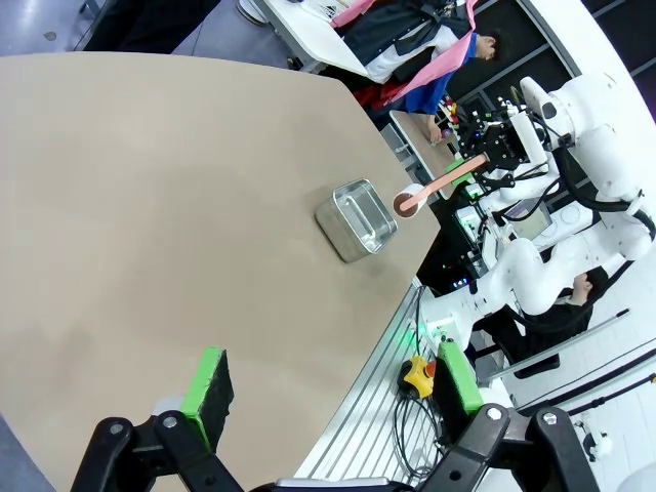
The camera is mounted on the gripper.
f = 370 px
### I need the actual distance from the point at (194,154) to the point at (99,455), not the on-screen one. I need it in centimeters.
45.5

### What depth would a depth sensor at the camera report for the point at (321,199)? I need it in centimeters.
67.4

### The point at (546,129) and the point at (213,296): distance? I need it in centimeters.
52.6

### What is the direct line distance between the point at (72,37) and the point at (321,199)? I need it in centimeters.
178.7

